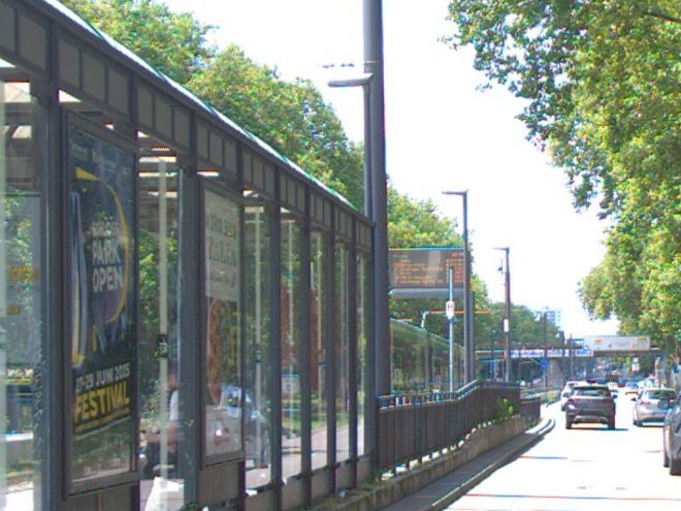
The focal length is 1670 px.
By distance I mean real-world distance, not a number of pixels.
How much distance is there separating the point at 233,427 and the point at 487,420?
2312 cm

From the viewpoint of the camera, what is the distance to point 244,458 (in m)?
12.2

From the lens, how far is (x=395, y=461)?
67.4ft

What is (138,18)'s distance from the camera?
74765 mm

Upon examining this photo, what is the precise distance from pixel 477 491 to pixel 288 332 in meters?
10.2

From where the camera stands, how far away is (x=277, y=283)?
543 inches

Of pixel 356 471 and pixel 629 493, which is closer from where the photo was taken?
pixel 356 471

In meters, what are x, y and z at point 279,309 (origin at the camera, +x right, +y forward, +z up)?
(-0.49, 13.78, -0.42)

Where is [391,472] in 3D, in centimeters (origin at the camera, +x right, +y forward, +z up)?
(63, 2070, -256)

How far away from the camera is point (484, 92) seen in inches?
1604

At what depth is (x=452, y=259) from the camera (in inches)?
1370

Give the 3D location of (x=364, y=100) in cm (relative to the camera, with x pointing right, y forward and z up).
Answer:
(31, 2059, 179)

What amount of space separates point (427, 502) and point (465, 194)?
49.4 feet

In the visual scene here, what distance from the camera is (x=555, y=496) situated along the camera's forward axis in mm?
22607

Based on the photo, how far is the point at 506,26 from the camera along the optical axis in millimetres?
41020

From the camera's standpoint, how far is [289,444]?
1403 centimetres

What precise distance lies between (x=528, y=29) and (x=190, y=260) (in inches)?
1107

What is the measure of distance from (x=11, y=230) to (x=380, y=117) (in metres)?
11.9

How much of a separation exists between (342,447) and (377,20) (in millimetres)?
8207
